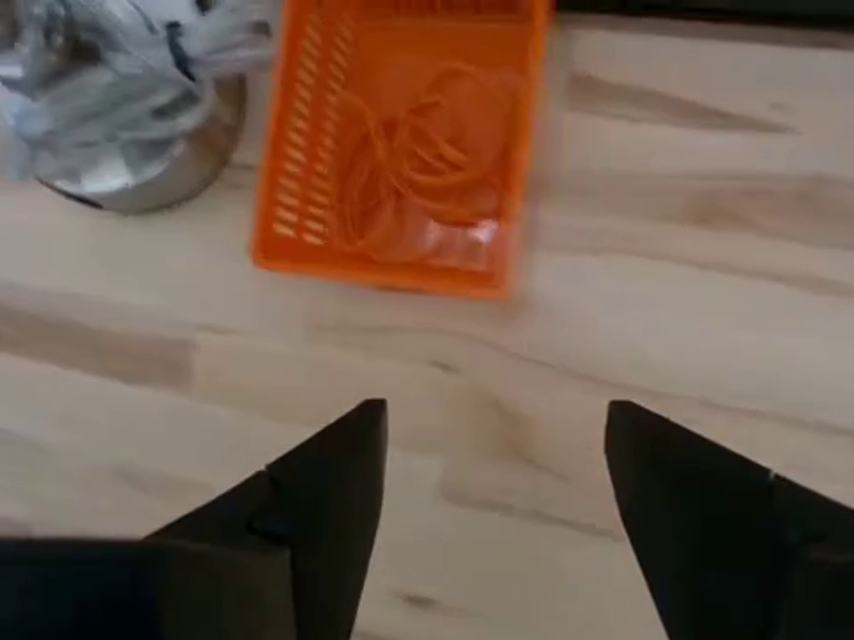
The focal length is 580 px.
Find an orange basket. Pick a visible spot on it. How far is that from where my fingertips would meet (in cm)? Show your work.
Where the fingertips would meet: pixel (498, 422), depth ≈ 10.9 cm
Orange basket: pixel (318, 179), depth ≈ 28.5 cm
Forward = object depth − fingertip depth = 28.5 − 10.9 = 17.6 cm
Right of the fingertips ≈ -7.2 cm
Down from the fingertips ≈ -9.0 cm
Distance = √(forward² + right² + down²) = √(17.6² + (-7.2)² + (-9.0)²) = 21.0 cm
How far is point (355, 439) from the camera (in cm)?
8.4
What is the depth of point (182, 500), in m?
0.317
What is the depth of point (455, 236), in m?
0.288
